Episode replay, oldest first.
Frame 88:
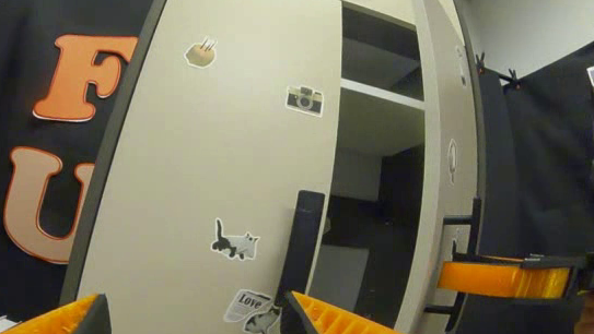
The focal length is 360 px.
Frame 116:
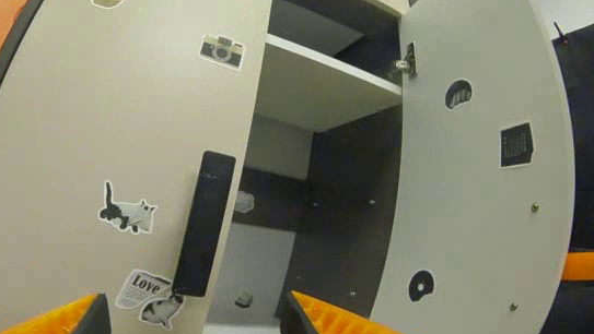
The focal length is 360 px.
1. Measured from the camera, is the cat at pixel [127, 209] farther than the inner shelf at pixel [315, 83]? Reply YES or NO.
NO
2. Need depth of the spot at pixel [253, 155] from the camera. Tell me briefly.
Approximately 68.1 cm.
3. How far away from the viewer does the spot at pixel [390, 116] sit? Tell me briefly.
52.8 cm from the camera.
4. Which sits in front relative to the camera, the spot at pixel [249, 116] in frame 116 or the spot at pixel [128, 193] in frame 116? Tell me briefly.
It's the spot at pixel [128, 193] in frame 116.
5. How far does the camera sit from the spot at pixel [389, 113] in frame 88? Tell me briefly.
Roughly 52.4 cm from the viewpoint.
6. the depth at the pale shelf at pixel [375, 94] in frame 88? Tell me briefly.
The depth is 47.0 cm.
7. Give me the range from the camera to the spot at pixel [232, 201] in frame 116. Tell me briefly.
Around 31.1 cm.
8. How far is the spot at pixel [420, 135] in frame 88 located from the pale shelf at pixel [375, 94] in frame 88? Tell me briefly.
Best guess: 18.4 cm.
